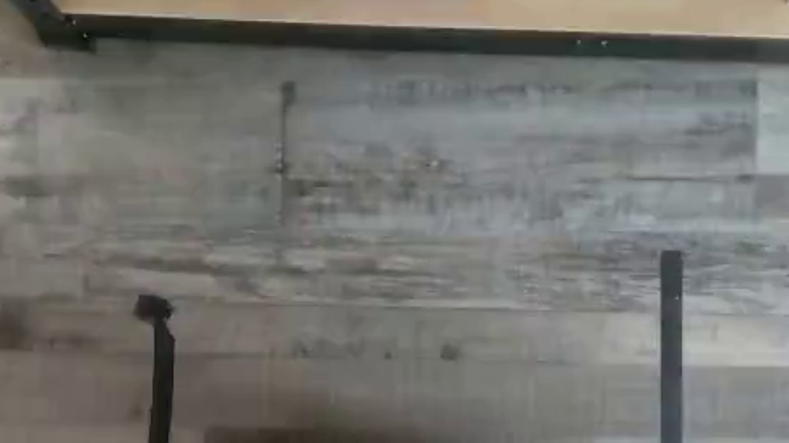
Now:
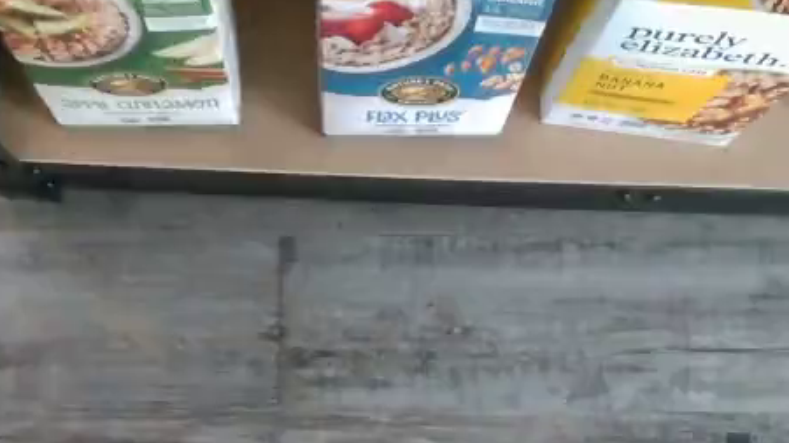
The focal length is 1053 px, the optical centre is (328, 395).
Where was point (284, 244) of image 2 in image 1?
[287, 88]
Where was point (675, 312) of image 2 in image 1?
[622, 145]
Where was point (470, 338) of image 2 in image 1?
[446, 170]
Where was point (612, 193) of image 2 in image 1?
[566, 40]
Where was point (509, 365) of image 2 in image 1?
[479, 193]
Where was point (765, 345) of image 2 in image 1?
[697, 174]
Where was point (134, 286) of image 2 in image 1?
[159, 125]
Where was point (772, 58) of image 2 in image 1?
out of view
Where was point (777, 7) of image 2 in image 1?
out of view
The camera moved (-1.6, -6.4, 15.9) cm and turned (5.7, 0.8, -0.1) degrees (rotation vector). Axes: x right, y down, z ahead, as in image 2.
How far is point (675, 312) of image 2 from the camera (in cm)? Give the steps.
In image 1: (622, 145)
Lens distortion: small
Corrected for the turn = (622, 145) rotated by (-5.7, -0.8, 0.1) degrees = (601, 255)
Parallax in x = 601 − 675 = -74 px
Pixels from centre = 601 − 328 = 273 px
Depth = (focal length × move right − pixels from centre × move ahead) ÷ parallax = (1053 × (-1.6) − 273 × 15.9) ÷ (-74) = (-1684.8 − 4340.7) ÷ (-74) = -6025.5 ÷ (-74) = 81.4 cm
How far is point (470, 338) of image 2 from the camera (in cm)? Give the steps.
In image 1: (446, 170)
Lens distortion: small
Corrected for the turn = (446, 170) rotated by (-5.7, -0.8, 0.1) degrees = (430, 278)
Parallax in y = 278 − 338 = -60 px
Pixels from centre = 278 − 395 = -117 px
Depth = (focal length × move down − pixels from centre × move ahead) ÷ parallax = (1053 × (-6.4) − (-117) × 15.9) ÷ (-60) = (-6739.2 − (-1860.3)) ÷ (-60) = -4878.9 ÷ (-60) = 81.3 cm
